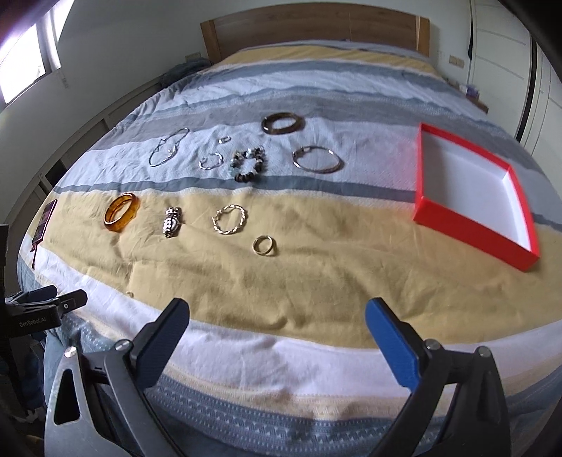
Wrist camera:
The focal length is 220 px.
Please report the distance between the lens and the point at (201,315). (in centimetres) Return JSON. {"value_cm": 17.7}
Does the point at (353,258) appear closer to the camera than the point at (323,181) in this picture? Return JSON. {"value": true}
Estimate the camera's range to the point at (224,63). (in centimetres) Return JSON. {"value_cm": 108.9}
If I'm looking through this camera, how far away is the point at (158,354) (centimetres)? Return JSON. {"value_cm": 6.8}
State how much farther from the camera the point at (151,279) is than the point at (321,371). (in centimetres) Return JSON. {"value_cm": 6.4}
How far is the point at (158,354) away from the point at (353,258) (centimetres)? Return JSON. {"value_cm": 17.1}
